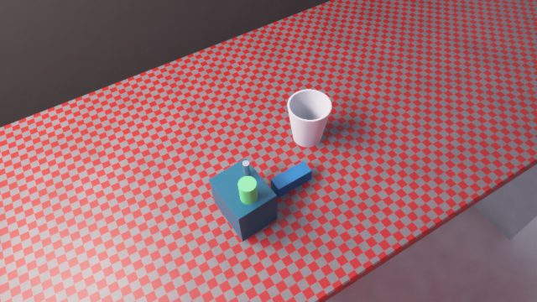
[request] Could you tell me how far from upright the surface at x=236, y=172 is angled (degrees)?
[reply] 90
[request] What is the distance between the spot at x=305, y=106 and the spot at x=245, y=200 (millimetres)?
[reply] 236
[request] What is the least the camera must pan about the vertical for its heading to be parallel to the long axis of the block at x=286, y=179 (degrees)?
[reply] 60
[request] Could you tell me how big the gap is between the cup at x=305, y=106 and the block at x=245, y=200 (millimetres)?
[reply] 109
